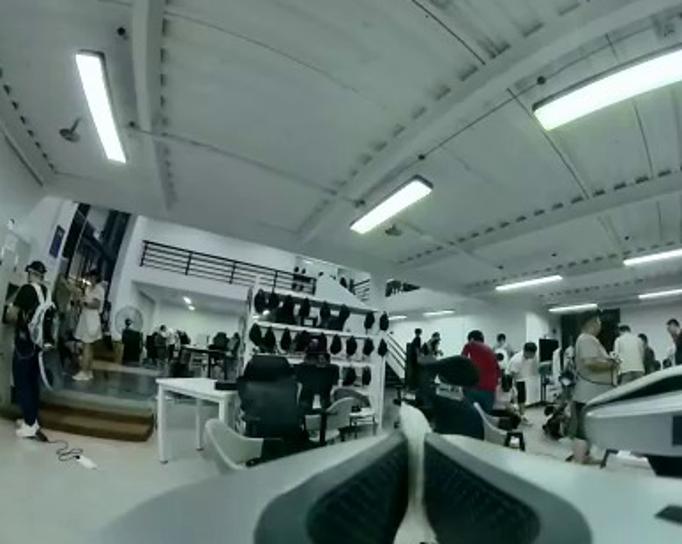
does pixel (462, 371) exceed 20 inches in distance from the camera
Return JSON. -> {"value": true}
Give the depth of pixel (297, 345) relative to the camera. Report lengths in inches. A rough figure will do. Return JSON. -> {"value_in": 131}
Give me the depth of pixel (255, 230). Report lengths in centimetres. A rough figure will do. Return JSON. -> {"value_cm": 404}
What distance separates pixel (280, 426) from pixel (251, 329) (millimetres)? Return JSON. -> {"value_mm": 1427}
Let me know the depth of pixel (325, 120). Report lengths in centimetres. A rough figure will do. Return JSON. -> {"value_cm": 204}
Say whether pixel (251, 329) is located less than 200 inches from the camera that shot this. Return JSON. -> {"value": true}
